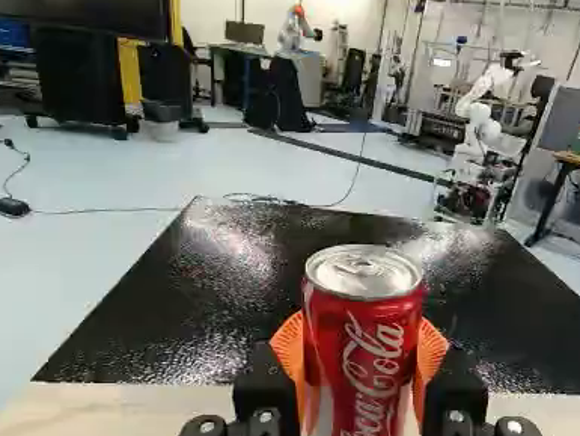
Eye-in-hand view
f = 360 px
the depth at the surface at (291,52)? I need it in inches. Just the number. 251.9
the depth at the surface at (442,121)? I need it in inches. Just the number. 219.3
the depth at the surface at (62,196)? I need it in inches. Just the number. 100.9
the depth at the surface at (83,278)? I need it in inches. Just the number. 67.1
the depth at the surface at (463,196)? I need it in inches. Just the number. 106.8
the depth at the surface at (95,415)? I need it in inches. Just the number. 8.8
